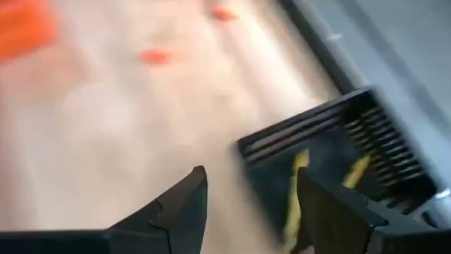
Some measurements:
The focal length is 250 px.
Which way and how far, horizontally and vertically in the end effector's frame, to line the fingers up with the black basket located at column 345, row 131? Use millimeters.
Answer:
You'd move 112 mm right and 37 mm down.
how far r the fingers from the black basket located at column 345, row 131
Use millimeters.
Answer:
Around 200 mm, I'd say.
